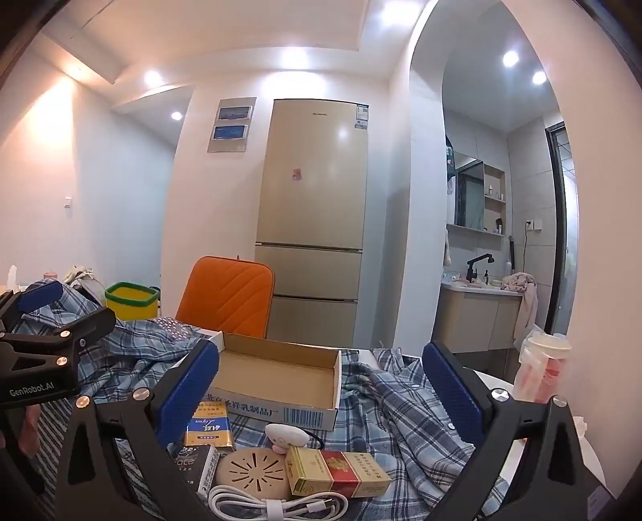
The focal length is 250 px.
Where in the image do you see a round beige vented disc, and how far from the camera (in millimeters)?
(253, 471), 172 millimeters

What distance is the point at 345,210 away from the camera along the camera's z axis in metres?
1.15

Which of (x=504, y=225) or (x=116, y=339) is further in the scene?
(x=504, y=225)

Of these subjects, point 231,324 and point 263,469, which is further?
point 231,324

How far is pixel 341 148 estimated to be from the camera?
1.13m

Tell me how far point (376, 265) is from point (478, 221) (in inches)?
36.64

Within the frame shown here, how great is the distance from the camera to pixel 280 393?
34.5cm

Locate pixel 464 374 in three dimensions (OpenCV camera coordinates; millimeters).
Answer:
(54, 39, 75)

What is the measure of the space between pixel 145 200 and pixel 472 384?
360.8 cm

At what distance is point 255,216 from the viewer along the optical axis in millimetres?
1637

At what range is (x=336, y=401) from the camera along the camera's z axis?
0.28 m

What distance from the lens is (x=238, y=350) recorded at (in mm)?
454

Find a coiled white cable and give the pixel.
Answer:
[277, 507]

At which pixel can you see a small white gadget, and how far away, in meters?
(287,435), 0.197 meters

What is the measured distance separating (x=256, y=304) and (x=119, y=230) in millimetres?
2861

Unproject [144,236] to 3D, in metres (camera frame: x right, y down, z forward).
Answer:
(-2.372, -0.462, 2.681)

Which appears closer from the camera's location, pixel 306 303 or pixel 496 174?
pixel 306 303

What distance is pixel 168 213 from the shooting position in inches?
63.86

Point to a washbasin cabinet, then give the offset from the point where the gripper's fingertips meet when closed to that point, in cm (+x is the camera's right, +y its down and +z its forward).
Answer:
[478, 317], offset (96.5, 25.1, 114.4)

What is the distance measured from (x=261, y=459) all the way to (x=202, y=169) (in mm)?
1897

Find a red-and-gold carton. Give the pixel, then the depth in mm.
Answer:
(341, 473), 163 mm

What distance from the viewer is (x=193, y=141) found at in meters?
1.58
